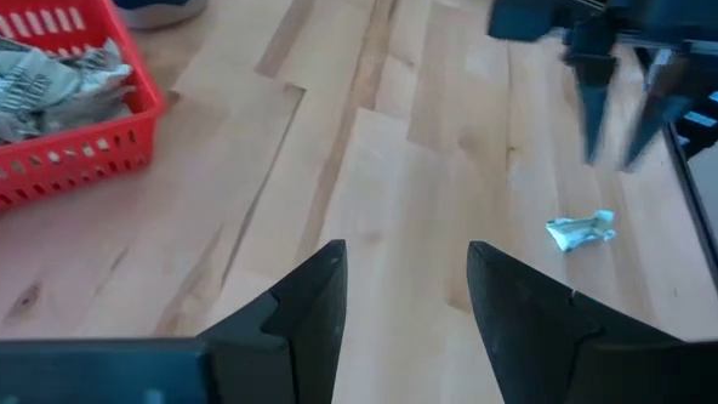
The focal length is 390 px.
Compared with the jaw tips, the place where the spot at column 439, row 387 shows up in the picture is lower.
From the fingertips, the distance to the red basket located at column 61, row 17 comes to 0.266 meters.
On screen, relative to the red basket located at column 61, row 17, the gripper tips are lower.
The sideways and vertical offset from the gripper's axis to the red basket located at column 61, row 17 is 0.200 meters left and 0.073 meters up.
